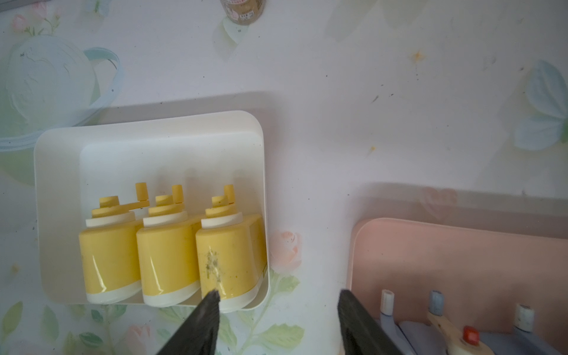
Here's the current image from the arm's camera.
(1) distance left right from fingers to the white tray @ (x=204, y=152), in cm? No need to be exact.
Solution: It's 9cm left.
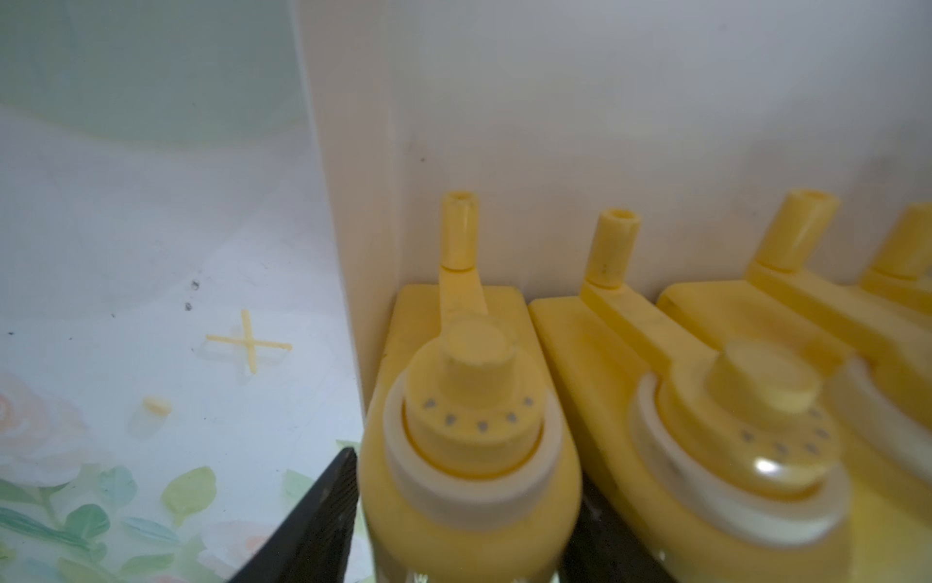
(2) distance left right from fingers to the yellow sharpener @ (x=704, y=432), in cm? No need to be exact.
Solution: It's 4cm right.
